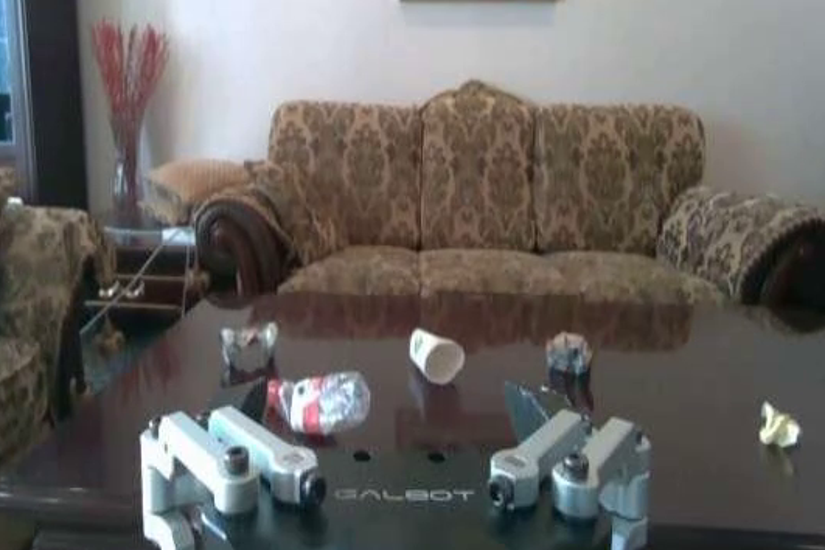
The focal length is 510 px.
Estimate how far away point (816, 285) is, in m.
1.694
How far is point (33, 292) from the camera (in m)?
1.355
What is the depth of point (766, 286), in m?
1.716
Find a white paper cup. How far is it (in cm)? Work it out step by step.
Location: (437, 356)
Edges: (411, 349), (460, 368)
Size in pixels = sqrt((460 - 411)^2 + (368 - 349)^2) = 53 px
Real size: about 9.8 cm
Depth = focal length * real size / size in pixels = 510 * 9.8 / 53 = 94.3 cm
